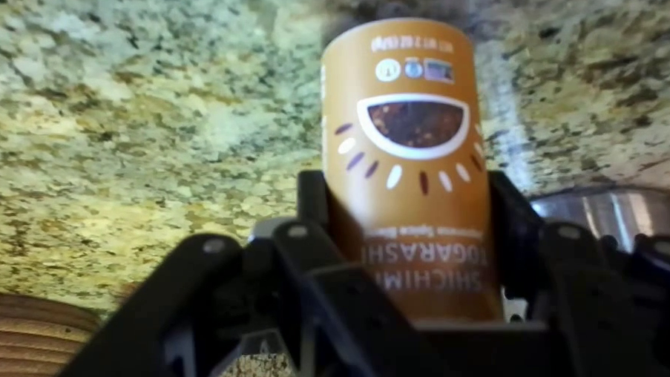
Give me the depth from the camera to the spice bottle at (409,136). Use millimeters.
145
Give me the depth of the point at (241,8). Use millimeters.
163
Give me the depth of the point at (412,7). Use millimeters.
167
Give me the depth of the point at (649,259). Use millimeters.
122
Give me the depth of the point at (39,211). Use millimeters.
298
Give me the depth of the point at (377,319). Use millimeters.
90
